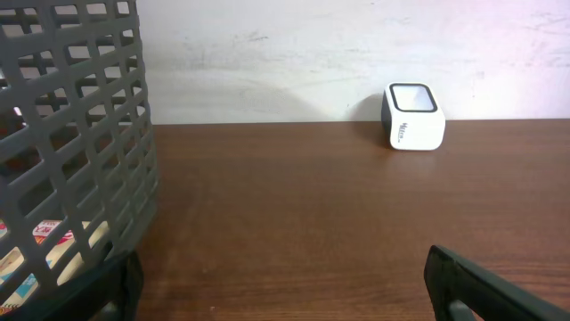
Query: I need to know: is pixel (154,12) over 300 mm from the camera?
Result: Yes
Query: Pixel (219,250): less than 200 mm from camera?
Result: No
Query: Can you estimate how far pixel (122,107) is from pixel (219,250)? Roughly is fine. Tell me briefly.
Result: About 174 mm apart.
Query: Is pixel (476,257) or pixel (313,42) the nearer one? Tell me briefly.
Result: Pixel (476,257) is nearer the lens.
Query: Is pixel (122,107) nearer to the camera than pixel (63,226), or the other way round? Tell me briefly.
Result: That's pixel (63,226).
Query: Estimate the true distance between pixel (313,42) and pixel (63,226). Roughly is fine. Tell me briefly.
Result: Just about 498 mm.
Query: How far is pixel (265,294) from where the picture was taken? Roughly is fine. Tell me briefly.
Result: I'd estimate 271 mm.
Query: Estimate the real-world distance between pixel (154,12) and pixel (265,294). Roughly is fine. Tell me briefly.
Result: 527 mm or so.
